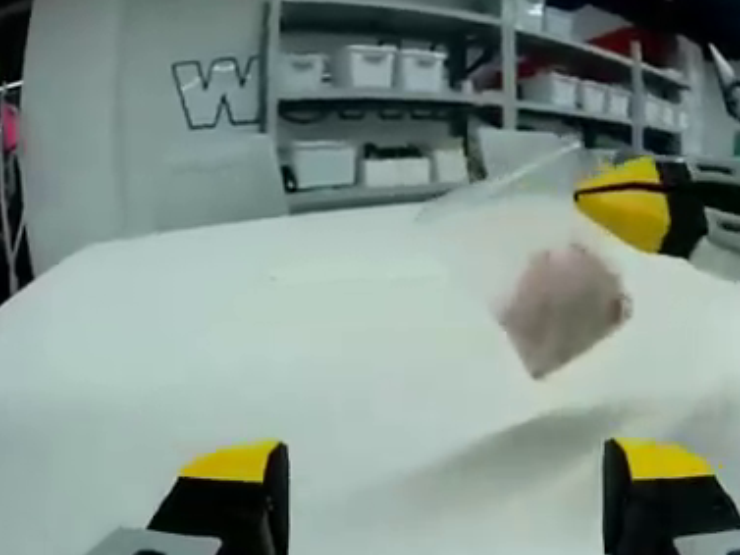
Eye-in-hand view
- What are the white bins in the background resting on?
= The white bins are on the grey shelves.
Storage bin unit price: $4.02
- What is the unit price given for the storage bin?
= $4.02 per bin
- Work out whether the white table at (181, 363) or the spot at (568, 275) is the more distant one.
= white table at (181, 363)
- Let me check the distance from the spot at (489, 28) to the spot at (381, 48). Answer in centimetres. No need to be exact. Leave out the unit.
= 92
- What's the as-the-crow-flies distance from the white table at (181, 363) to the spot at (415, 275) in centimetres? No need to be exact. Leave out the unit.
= 33
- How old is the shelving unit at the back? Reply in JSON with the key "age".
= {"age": "can't tell from the photo"}
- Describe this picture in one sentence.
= A gripper with yellow and black fingertips is over a white surface with a blurry pinkish-brown item on it, another yellow and black gripper tip is at the right, and shelves of bins stand behind.
